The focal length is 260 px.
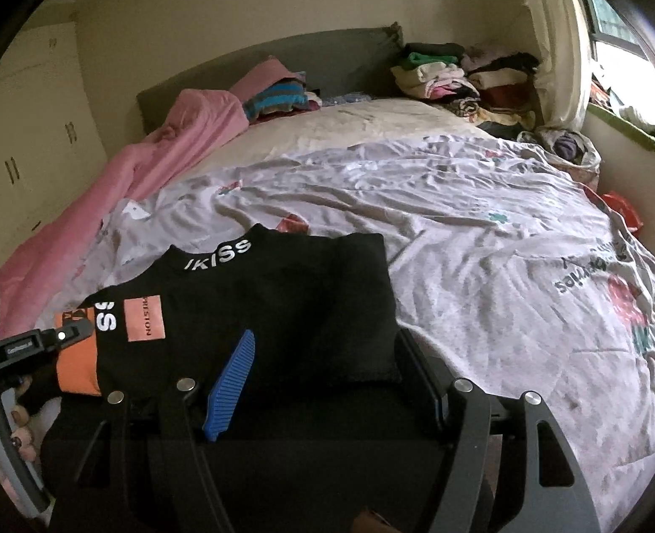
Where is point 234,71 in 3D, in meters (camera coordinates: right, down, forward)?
(-0.676, -1.434, 1.417)

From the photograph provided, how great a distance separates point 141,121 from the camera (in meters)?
1.612

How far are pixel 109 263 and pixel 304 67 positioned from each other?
5.753ft

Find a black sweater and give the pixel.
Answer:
(250, 311)

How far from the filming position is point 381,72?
4.739 feet

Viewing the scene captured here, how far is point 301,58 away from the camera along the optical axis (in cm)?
138.7

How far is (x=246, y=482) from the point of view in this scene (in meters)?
0.114

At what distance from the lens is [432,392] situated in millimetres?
72

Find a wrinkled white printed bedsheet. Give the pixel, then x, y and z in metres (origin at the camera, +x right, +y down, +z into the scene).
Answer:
(475, 227), at (0.183, -0.048, 0.282)

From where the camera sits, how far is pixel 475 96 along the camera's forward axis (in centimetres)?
109.0

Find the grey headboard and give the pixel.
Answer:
[326,63]

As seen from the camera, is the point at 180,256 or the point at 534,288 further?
the point at 180,256

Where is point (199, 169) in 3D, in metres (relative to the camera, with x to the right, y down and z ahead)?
(-0.454, -0.343, 0.794)

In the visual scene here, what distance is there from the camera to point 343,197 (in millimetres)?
376

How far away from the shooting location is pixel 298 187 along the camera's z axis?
0.442 meters

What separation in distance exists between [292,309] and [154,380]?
14.4 centimetres

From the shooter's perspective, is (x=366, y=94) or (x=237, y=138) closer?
(x=237, y=138)

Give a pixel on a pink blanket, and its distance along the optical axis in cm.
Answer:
(115, 188), 57.2 cm

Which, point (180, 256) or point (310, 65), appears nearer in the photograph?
point (180, 256)

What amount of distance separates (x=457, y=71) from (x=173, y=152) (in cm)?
153.9

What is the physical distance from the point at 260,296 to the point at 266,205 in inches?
8.06
